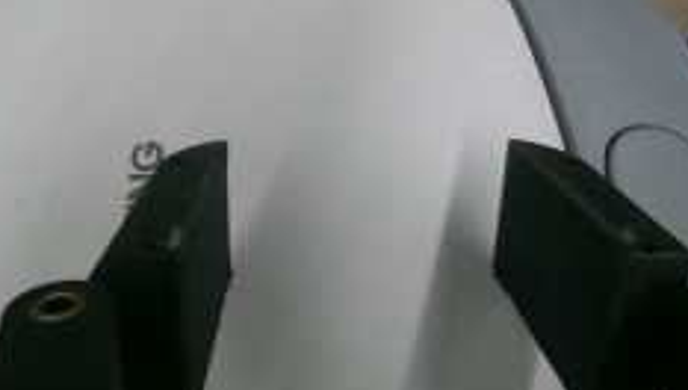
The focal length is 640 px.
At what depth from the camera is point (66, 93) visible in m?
0.117

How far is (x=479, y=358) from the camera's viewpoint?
92 mm

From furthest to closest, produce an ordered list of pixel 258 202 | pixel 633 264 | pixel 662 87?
1. pixel 662 87
2. pixel 258 202
3. pixel 633 264

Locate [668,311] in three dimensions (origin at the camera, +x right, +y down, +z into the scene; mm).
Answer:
(35, 12, 71)

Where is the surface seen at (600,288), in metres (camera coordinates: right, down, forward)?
(0.028, 0.010, 0.074)

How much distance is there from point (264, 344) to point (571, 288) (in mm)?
43

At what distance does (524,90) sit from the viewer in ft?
0.415

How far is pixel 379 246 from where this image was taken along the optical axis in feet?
0.378

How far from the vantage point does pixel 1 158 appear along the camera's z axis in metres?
0.114

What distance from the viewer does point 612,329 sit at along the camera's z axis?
0.236 feet

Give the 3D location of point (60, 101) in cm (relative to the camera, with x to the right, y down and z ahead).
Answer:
(-5.3, -1.7, 11.6)

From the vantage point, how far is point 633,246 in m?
0.070

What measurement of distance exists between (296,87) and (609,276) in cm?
7.4

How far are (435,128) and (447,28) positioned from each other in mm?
24

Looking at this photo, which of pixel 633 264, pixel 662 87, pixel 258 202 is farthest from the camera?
pixel 662 87

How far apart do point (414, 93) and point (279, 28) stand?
32 millimetres

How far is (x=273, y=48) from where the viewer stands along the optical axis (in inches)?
5.15

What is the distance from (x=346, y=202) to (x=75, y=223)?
1.85 inches

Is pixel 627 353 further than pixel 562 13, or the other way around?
pixel 562 13

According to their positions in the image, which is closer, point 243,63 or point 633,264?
point 633,264

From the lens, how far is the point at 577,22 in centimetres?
13.3
